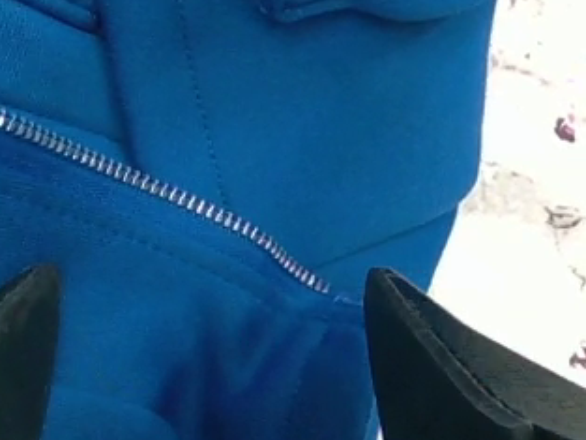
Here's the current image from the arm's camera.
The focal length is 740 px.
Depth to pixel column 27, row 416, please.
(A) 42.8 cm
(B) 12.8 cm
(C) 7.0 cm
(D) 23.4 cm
(B)
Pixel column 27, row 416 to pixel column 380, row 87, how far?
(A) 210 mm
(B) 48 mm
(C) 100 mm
(C)
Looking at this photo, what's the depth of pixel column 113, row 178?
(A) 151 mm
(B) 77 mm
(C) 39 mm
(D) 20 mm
(A)
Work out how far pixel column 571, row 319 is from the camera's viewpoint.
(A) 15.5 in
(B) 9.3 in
(B)
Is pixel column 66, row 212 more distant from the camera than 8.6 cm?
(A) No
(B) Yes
(B)
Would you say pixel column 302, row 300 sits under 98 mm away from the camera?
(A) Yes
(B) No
(B)
